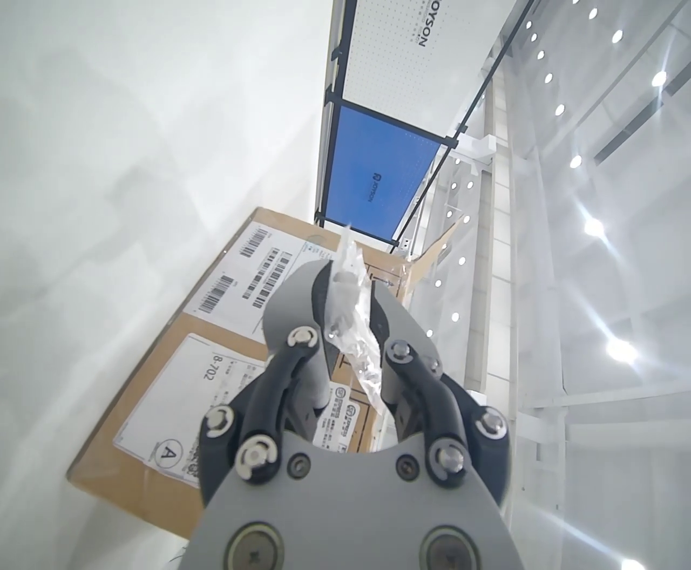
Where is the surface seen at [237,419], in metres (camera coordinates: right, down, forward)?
(-0.032, 0.037, 0.070)

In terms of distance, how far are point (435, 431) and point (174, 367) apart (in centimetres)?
14.8

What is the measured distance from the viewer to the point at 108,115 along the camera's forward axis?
0.299ft

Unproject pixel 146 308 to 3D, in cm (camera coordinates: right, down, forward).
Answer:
(-12.3, 1.4, 14.9)

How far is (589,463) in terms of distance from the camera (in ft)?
11.12

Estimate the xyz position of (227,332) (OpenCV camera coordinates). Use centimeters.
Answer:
(-8.0, 3.1, 16.3)

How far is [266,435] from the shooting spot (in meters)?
0.06

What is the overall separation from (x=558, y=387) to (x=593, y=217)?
2.97 meters

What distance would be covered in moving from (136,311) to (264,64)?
182mm

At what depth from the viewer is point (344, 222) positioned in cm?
336.0

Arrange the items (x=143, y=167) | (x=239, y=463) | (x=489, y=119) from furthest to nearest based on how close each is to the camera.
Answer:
1. (x=489, y=119)
2. (x=143, y=167)
3. (x=239, y=463)

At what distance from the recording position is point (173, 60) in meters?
0.11

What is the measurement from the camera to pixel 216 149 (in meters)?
0.16

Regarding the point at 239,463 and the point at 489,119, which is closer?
the point at 239,463

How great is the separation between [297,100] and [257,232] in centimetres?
13.7

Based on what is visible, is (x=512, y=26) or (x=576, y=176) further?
(x=576, y=176)

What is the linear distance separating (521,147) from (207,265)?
310.56 inches

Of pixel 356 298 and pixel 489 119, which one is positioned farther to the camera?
pixel 489 119

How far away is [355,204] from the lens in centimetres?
304.0

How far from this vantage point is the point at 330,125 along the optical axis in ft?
7.66

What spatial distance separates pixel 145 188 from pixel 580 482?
18.441ft

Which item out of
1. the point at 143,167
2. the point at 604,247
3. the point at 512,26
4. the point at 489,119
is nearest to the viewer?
the point at 143,167

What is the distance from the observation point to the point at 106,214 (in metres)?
0.11
